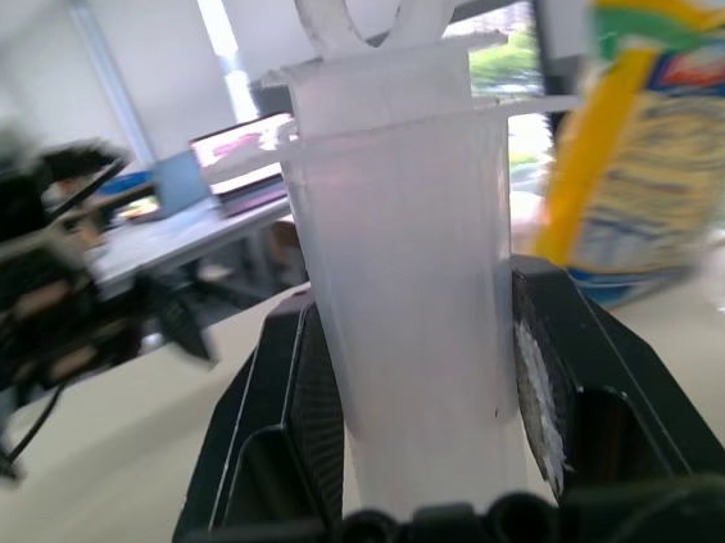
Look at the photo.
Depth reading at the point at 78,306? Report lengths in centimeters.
23.6
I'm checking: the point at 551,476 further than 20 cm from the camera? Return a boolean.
False
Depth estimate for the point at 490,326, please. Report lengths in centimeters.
8.2
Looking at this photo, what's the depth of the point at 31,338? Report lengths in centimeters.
22.5
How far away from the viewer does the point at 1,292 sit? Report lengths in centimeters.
21.0
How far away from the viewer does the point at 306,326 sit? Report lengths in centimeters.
7.8
